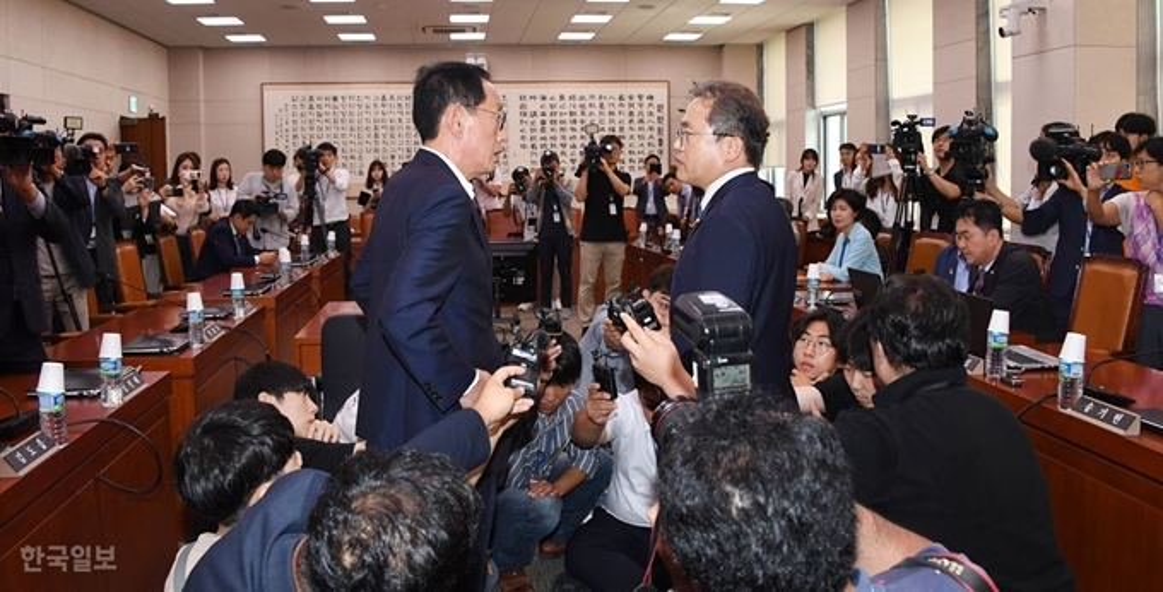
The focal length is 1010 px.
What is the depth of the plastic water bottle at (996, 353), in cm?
272.5
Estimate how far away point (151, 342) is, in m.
3.27
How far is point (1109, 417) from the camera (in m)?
2.17
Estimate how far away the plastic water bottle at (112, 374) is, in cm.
257.2
